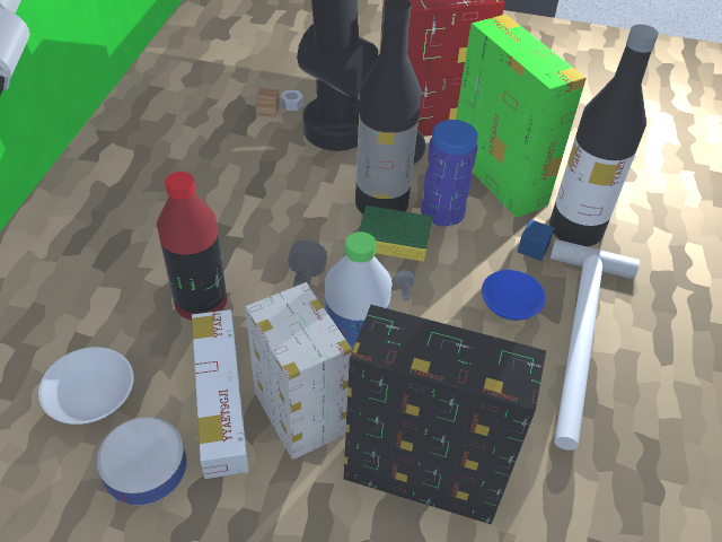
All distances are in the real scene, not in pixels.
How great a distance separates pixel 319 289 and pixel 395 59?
0.970ft

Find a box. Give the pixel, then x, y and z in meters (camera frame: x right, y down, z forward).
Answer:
(517,111), at (0.201, -0.206, 0.986)

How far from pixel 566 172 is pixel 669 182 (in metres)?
0.243

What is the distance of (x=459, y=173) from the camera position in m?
0.977

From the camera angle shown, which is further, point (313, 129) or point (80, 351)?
point (313, 129)

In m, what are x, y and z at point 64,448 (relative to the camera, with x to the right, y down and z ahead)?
(-0.312, 0.187, 0.805)

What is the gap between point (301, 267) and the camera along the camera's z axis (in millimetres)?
948

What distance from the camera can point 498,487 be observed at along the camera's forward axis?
71.2 cm

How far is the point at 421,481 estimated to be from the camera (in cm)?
74.8

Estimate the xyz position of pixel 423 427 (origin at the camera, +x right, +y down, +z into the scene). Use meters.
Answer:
(0.055, 0.138, 0.677)

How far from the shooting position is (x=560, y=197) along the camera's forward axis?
1.017 metres

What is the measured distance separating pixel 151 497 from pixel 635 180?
2.651ft

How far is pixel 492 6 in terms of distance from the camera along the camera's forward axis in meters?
1.047

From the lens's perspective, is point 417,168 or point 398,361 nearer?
point 398,361

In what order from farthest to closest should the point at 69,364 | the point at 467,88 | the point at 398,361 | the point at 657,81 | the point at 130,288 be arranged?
the point at 657,81, the point at 467,88, the point at 130,288, the point at 69,364, the point at 398,361

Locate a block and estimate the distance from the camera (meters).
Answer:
[535, 239], 0.996 meters

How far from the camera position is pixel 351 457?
2.480ft

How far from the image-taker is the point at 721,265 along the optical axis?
3.362 ft

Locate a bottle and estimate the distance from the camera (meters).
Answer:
(191,248), 0.836 meters

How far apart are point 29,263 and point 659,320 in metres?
0.800

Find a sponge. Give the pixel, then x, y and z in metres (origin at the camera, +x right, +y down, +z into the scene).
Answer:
(397, 232), at (0.048, -0.051, 1.001)
